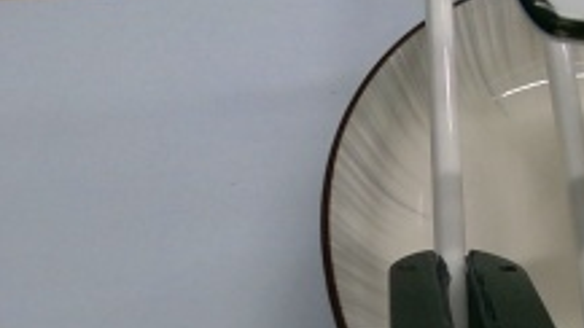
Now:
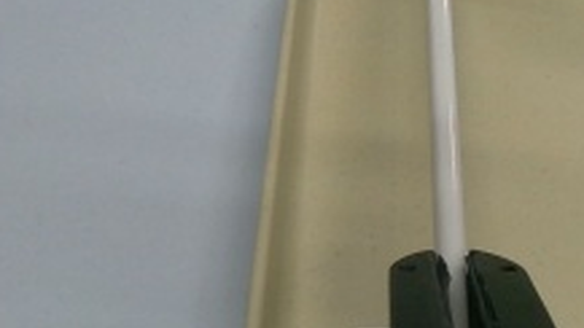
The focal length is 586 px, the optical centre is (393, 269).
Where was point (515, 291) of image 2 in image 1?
on the gripper
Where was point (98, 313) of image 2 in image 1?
out of view
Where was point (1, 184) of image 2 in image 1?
out of view
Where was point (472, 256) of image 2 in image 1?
on the gripper
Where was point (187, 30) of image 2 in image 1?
out of view
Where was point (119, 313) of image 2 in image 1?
out of view
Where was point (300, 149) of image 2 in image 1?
out of view
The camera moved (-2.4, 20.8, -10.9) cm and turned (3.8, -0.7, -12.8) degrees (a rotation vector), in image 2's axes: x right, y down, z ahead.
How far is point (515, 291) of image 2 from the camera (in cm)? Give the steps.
In image 1: it moves with the camera, so can't triangulate
Estimated depth: about 8.9 cm
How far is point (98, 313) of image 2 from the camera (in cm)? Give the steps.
In image 1: out of view, so can't triangulate
Estimated depth: about 12.4 cm
